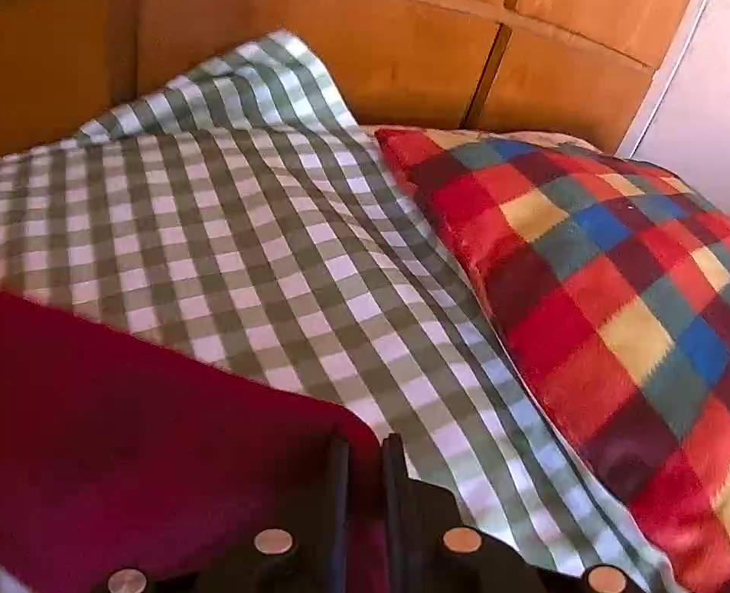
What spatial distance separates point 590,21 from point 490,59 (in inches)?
6.18

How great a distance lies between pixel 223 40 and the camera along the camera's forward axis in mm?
337

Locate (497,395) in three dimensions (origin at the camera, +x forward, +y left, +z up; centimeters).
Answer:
(22.4, -6.6, -4.8)

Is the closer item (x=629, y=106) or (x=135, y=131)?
(x=135, y=131)

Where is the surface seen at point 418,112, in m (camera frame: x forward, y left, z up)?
(0.478, -0.058, 0.198)

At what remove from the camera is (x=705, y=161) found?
616mm

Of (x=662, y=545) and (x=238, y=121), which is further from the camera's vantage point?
(x=238, y=121)

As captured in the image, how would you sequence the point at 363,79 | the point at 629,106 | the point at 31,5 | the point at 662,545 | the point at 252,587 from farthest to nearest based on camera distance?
the point at 629,106
the point at 363,79
the point at 31,5
the point at 662,545
the point at 252,587

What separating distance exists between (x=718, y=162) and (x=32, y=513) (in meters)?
0.897

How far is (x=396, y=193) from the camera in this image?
1.120 feet

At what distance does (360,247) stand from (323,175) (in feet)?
0.291

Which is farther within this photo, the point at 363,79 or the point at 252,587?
the point at 363,79

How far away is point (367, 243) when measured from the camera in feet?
0.930

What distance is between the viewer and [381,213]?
320 mm

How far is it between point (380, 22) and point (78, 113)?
27.3 cm

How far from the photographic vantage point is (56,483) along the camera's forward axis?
124 millimetres

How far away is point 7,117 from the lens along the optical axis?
28.3 centimetres

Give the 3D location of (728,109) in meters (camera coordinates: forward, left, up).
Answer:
(0.551, -0.581, 0.316)

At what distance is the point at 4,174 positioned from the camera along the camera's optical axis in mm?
258

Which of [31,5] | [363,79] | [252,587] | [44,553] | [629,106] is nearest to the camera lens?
[252,587]

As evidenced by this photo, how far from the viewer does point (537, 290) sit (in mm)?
250

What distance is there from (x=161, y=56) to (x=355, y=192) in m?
0.198

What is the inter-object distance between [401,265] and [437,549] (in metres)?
0.215
